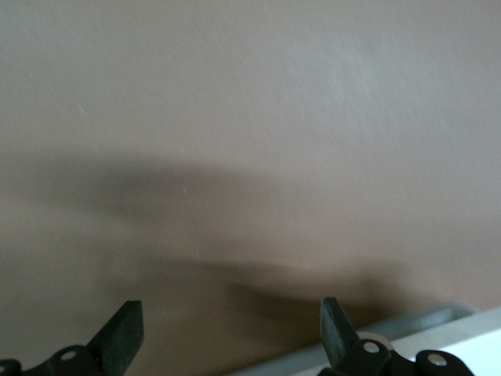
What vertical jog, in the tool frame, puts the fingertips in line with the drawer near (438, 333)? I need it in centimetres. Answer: Shift 3.0 cm down.
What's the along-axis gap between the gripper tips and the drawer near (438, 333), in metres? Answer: 0.024 m more.
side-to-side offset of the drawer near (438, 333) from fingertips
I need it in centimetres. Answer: Estimate: 12.8 cm right.
